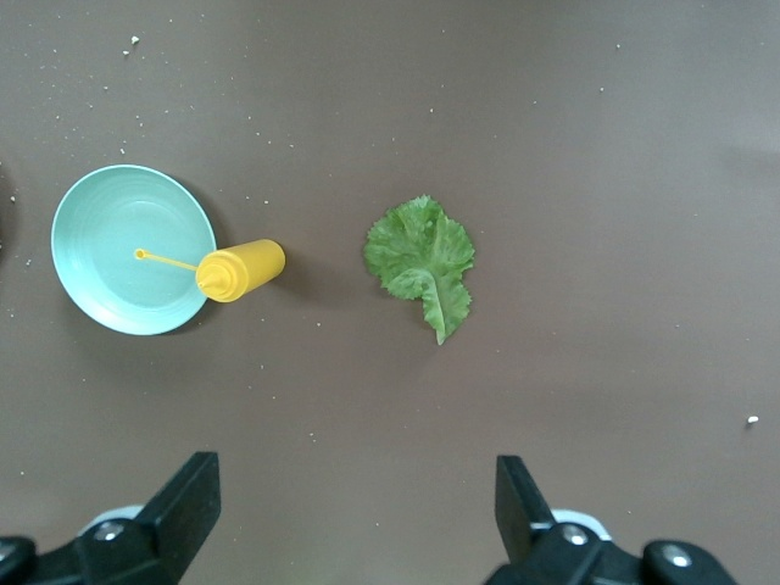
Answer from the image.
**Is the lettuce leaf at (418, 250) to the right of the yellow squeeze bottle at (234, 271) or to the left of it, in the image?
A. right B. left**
A. right

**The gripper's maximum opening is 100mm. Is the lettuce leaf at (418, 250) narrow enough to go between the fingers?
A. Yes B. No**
B. No

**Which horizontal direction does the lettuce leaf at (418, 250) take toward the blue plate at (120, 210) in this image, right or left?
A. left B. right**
A. left

